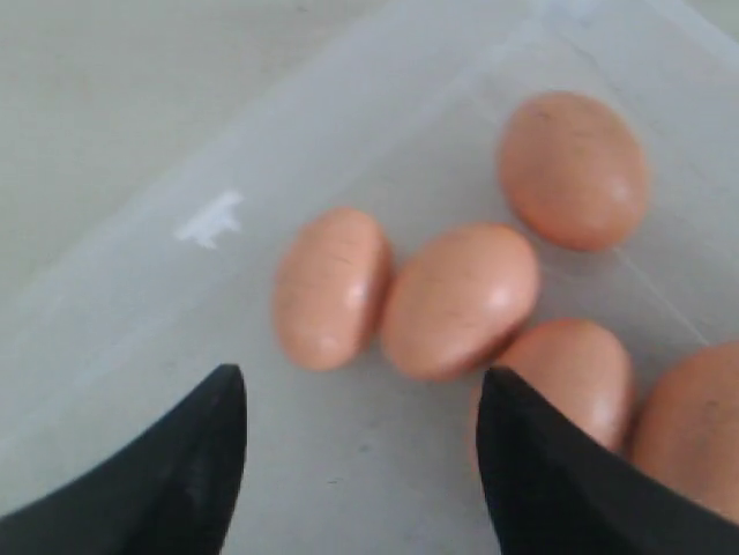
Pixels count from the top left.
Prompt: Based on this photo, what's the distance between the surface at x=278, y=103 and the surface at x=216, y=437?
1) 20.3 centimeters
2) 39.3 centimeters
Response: 1

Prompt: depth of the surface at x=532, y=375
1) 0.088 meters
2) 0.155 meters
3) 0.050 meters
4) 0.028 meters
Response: 2

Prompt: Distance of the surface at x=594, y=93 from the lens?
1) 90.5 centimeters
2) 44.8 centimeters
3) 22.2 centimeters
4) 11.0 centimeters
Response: 3

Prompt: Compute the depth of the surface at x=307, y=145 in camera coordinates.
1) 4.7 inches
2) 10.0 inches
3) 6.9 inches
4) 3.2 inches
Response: 2

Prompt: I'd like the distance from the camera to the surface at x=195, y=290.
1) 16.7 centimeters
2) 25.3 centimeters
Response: 2

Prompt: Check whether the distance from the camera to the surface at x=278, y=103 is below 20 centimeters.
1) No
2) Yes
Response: 1

